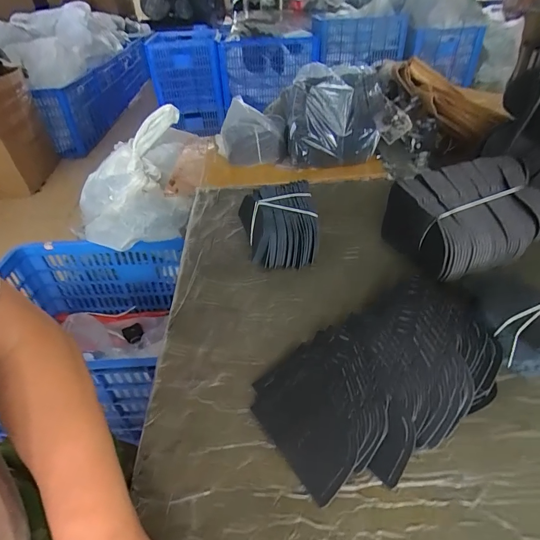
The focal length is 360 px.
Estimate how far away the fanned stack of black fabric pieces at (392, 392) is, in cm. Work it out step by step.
Edge pixels: (284, 459), (482, 316)
Real size: about 26.1 cm
Apparent size = sqrt((482 - 284)^2 + (459 - 316)^2) = 244 px
Depth = focal length * real size / apparent size = 360 * 26.1 / 244 = 38.5 cm
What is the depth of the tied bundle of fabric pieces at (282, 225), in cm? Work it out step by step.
Edge pixels: (277, 185), (277, 269)
Real size: about 12.9 cm
Apparent size = 269 - 185 = 84 px
Depth = focal length * real size / apparent size = 360 * 12.9 / 84 = 55.3 cm
